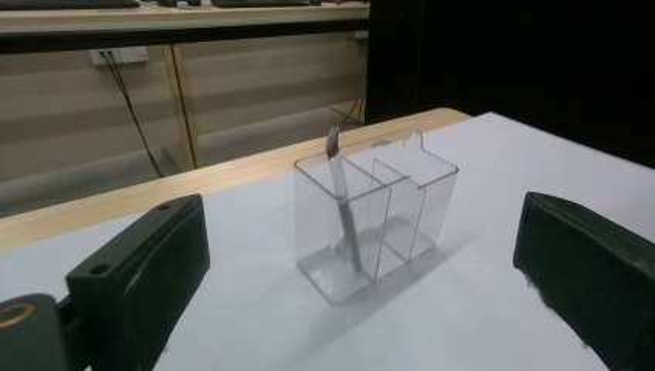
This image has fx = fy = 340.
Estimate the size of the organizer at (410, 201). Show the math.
Actual size ≈ 13.6 cm
Edge pixels: (295, 239), (450, 194)
Apparent size = sqrt((450 - 295)^2 + (239 - 194)^2) = 161 px
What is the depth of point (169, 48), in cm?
124.9
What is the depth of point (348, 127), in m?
2.139
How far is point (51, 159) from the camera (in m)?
1.169
